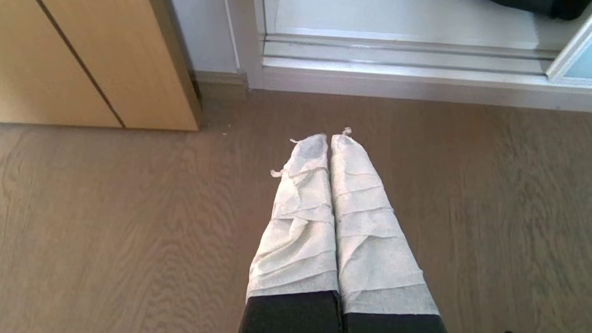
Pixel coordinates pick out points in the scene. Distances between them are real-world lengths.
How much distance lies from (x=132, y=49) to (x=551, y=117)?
2.798 ft

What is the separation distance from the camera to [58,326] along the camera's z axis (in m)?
0.701

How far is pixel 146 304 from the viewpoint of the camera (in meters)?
0.720

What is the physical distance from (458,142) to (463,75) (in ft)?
0.449

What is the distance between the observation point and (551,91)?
0.886 m

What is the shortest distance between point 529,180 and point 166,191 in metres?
0.717

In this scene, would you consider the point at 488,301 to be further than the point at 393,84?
No

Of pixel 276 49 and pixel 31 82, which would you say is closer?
pixel 31 82

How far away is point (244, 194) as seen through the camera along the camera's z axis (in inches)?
32.25

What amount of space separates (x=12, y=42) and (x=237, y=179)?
0.434 m

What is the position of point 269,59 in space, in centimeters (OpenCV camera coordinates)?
(-5.7, -22.9, 89.7)

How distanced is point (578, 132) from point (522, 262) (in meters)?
0.336

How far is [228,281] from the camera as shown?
0.741 m

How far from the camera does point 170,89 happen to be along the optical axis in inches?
28.59

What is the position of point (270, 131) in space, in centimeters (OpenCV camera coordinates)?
(-5.4, -7.4, 88.8)

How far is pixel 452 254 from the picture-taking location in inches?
30.48

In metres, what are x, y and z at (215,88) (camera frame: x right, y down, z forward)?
(-0.172, -0.167, 0.900)

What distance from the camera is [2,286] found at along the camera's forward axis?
2.393 ft

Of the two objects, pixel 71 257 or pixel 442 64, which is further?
pixel 442 64

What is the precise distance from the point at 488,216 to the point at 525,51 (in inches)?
14.74

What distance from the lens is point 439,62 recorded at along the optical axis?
89.2 centimetres
